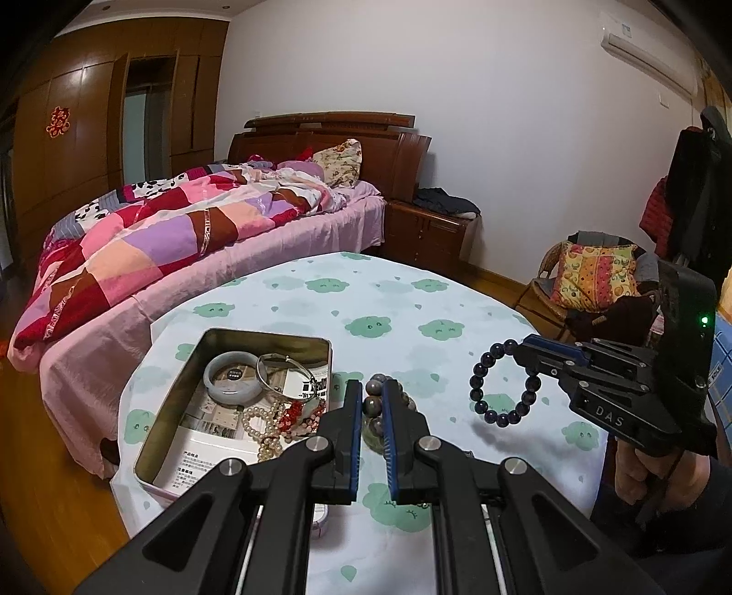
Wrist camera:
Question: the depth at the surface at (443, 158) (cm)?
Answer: 167.3 centimeters

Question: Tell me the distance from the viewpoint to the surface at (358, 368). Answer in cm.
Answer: 32.7 centimeters

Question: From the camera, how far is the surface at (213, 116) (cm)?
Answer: 238.6 centimeters

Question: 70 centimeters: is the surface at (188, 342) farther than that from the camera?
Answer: No

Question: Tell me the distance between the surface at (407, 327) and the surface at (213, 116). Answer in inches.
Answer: 145.6 inches

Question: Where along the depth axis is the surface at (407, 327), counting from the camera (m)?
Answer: 0.400 meters

